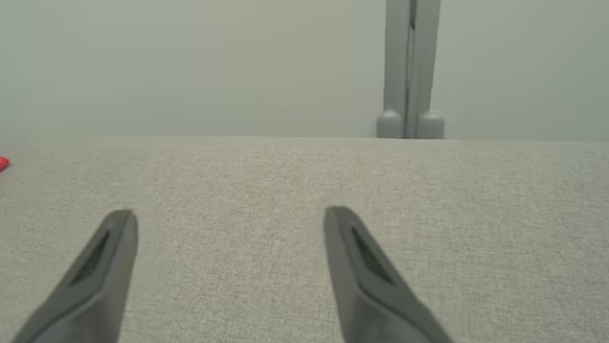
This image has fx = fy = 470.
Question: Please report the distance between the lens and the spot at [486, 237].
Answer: 350 mm

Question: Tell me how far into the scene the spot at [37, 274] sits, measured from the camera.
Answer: 331 mm

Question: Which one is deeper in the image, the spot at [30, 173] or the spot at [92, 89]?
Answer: The spot at [92, 89]

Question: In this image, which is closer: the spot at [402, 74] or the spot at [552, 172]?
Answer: The spot at [552, 172]

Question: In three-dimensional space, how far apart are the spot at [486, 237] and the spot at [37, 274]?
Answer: 328 mm

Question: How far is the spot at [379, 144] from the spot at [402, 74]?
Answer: 354 mm

